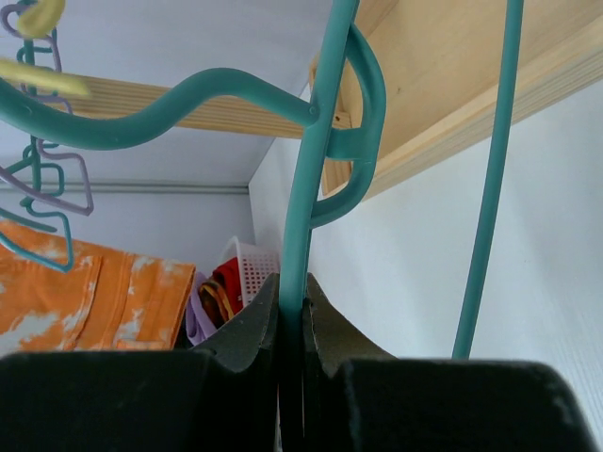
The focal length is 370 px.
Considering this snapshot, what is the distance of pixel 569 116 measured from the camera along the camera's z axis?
28.4 cm

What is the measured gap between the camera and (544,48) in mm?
298

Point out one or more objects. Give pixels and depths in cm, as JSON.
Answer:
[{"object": "white basket", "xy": [253, 267], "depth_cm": 82.8}]

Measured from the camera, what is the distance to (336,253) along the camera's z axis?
0.625 meters

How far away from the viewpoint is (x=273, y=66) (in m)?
0.704

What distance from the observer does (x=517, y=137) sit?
32.4cm

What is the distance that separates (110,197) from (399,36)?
862 mm

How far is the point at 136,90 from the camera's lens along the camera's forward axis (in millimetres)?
447

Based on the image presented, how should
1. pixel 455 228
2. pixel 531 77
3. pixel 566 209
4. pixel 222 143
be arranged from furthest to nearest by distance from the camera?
pixel 222 143 > pixel 455 228 > pixel 566 209 > pixel 531 77

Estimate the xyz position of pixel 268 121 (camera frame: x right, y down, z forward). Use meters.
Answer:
(-0.045, -0.150, 0.511)

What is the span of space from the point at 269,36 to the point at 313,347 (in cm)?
66.6

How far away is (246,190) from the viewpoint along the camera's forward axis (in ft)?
3.859

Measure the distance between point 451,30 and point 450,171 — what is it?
5.81 inches

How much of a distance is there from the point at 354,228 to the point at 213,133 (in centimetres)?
47.7

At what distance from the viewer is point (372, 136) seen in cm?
12.5

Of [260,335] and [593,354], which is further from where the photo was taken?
[593,354]

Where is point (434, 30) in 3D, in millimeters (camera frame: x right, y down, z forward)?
(148, -221, 406)

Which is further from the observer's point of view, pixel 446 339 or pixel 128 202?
pixel 128 202
